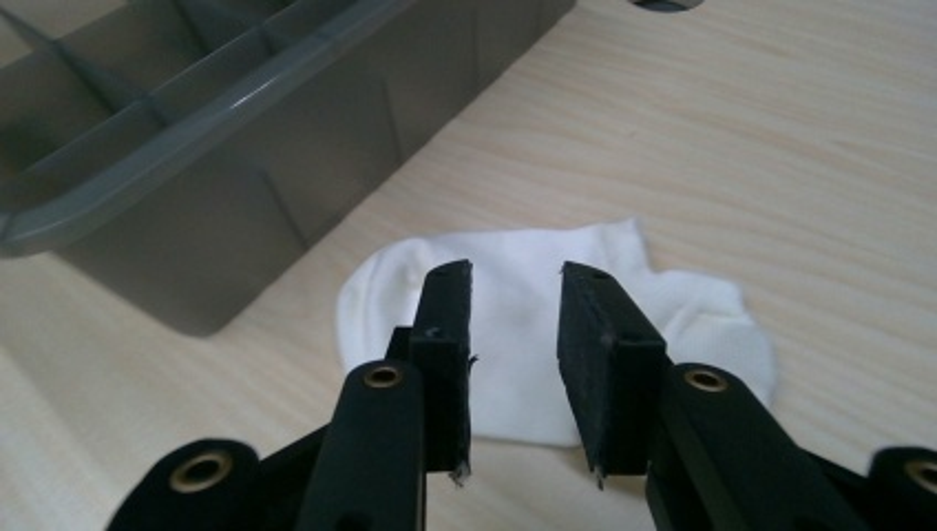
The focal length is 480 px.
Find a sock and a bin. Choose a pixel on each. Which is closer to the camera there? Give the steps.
Sock: at (708, 321), depth: about 17.1 cm
Bin: at (222, 100), depth: about 13.2 cm
Comparison: 13.2 < 17.1
Closer: bin
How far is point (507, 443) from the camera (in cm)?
15.4
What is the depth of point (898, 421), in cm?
14.7
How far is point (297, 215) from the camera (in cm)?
18.3
